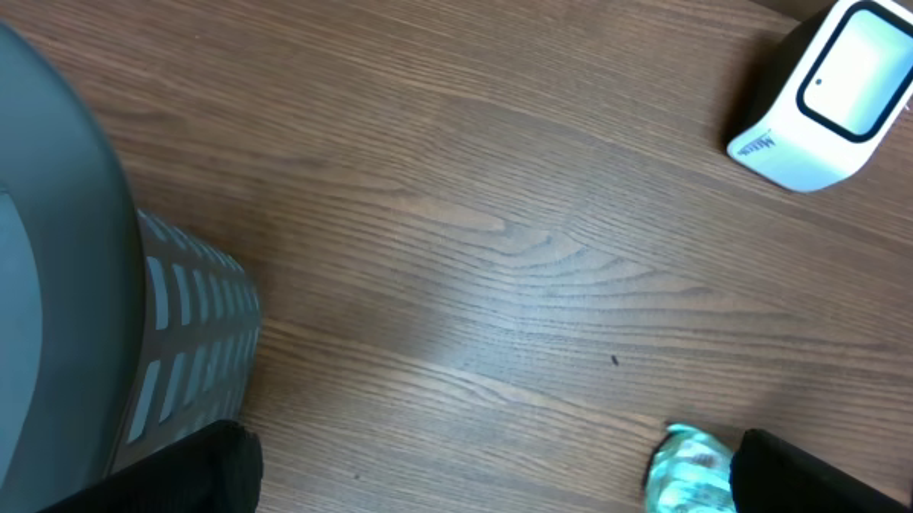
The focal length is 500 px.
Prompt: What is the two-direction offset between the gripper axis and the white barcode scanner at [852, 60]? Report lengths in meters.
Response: In the gripper's frame, pointing the fingers straight at the white barcode scanner at [852, 60] calls for a shift of 0.263m right and 0.056m up.

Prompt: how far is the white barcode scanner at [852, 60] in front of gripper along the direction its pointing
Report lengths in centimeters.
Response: The white barcode scanner at [852, 60]: 31.9cm.

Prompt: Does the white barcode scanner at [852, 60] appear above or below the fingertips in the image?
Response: In the image, the white barcode scanner at [852, 60] is above the fingertips.

